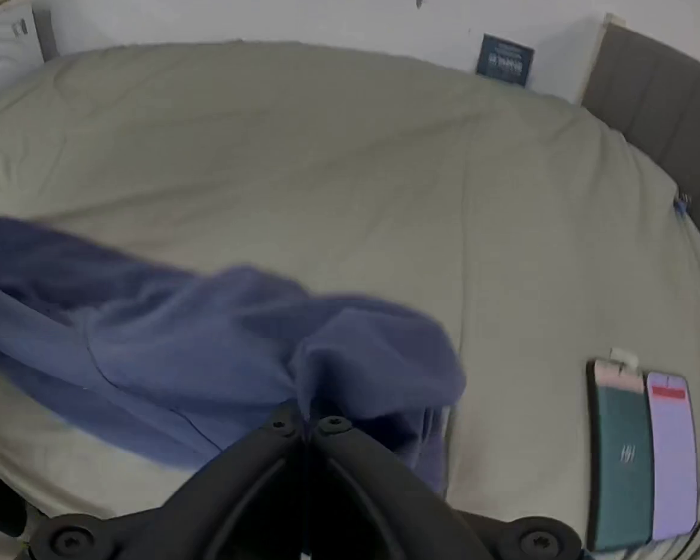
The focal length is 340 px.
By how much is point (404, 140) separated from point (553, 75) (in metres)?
0.895

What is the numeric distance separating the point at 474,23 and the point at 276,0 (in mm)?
641

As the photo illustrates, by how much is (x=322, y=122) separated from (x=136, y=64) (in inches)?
26.15

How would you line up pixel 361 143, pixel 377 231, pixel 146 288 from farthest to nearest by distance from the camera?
pixel 361 143, pixel 377 231, pixel 146 288

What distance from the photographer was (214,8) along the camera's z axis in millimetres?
855

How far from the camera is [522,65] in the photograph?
881mm

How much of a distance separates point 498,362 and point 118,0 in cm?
162.5

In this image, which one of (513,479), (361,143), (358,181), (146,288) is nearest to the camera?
(513,479)

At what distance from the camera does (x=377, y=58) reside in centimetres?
81.0

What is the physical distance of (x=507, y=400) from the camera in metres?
0.228

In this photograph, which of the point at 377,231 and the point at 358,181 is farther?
the point at 358,181

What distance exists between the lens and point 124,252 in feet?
0.864

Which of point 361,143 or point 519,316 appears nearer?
point 519,316

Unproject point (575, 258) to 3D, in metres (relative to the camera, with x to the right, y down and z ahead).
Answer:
(0.256, -0.021, 0.333)

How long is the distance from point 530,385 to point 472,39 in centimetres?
107.1

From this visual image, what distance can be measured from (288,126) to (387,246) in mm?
253

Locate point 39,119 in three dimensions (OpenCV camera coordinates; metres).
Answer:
(-0.613, -0.319, 0.430)

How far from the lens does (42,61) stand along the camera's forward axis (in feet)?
2.818

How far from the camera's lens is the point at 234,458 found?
7.3cm

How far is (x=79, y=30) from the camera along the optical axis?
875mm

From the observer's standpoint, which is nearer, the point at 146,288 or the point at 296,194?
the point at 146,288

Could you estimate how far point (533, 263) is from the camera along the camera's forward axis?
320 mm

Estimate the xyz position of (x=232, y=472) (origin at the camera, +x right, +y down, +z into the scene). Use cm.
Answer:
(-2.5, 4.4, 6.6)
